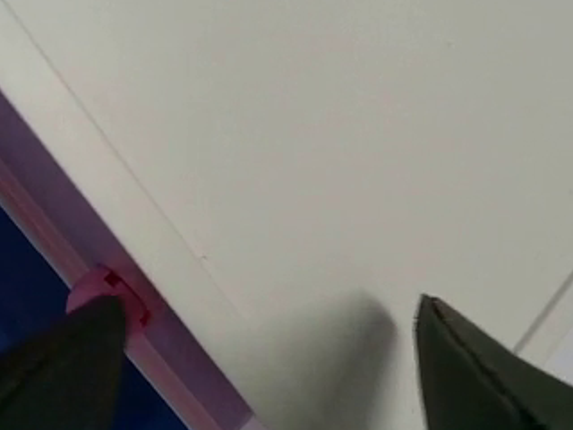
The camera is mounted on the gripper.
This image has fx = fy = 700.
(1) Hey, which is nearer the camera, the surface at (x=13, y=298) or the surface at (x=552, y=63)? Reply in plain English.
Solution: In this photo, of the surface at (x=13, y=298) and the surface at (x=552, y=63), the one closer to the camera is the surface at (x=552, y=63).
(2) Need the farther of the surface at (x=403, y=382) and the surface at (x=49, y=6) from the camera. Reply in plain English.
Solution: Between the surface at (x=49, y=6) and the surface at (x=403, y=382), the one that lies farther from the camera is the surface at (x=403, y=382).
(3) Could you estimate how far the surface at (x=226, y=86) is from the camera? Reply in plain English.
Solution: From where the picture was taken, the surface at (x=226, y=86) is about 0.134m away.
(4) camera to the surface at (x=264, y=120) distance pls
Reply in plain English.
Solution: Seen from the camera, the surface at (x=264, y=120) lies at a depth of 0.138m.
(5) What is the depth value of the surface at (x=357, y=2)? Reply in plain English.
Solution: Looking through the camera, the surface at (x=357, y=2) is about 0.154m away.
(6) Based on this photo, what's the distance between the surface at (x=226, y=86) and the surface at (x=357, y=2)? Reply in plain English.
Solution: Straight-line distance, the surface at (x=226, y=86) to the surface at (x=357, y=2): 0.040m.
